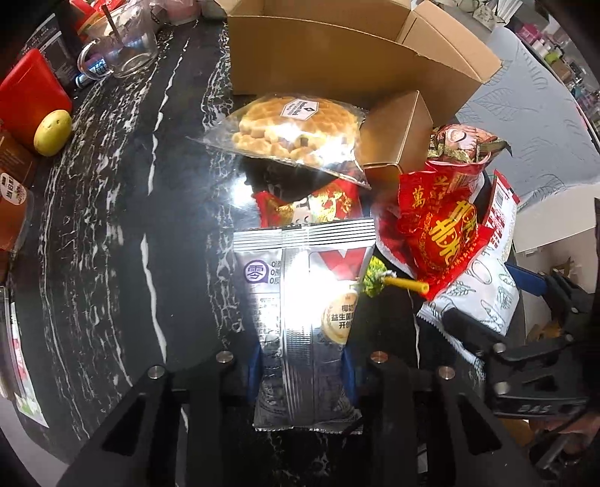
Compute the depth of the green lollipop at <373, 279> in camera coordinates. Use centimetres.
approximately 13 cm

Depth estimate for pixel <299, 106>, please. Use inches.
approximately 6 in

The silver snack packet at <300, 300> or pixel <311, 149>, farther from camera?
pixel <311, 149>

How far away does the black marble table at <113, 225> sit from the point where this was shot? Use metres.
approximately 0.14 m

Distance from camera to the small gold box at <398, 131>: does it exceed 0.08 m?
yes

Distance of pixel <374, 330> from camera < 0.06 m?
no

